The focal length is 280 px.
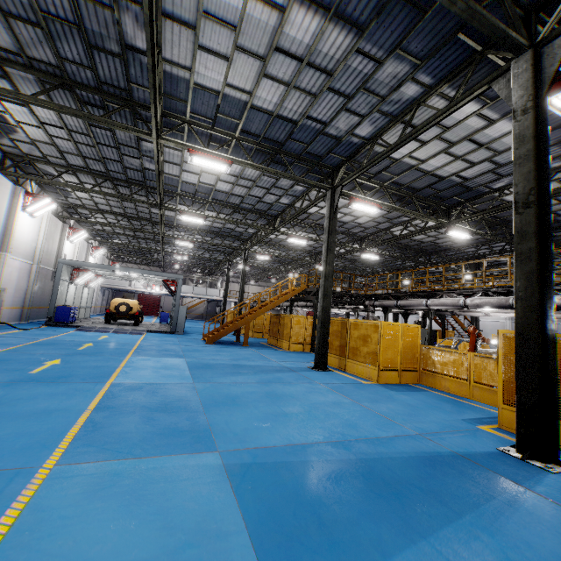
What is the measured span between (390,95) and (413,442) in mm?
9406

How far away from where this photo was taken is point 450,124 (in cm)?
969

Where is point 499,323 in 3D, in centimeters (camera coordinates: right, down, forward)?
(2602, 506, 3338)

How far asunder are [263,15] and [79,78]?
6.70 metres

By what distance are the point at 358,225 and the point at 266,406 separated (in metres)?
16.6

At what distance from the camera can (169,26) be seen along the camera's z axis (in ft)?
23.8

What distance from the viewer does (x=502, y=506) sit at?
11.4ft

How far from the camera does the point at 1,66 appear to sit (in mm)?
8953

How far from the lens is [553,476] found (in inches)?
172

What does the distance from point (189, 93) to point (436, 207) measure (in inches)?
532

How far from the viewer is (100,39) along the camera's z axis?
25.6ft

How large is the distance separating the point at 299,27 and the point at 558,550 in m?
10.2

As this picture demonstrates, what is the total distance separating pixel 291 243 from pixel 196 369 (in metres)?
18.9

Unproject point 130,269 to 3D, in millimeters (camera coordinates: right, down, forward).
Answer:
(-10911, -795, 20359)

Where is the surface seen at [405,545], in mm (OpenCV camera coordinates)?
(1198, 2542, 2689)

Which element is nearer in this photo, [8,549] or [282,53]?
[8,549]

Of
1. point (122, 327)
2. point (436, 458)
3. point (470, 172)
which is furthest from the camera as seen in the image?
point (122, 327)

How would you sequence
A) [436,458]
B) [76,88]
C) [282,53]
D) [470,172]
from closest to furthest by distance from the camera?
[436,458]
[282,53]
[76,88]
[470,172]

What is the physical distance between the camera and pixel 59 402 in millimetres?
5449

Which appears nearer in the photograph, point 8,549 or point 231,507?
point 8,549

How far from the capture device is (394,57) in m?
7.49

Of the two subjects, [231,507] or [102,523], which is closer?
[102,523]

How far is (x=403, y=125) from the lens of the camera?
998 cm
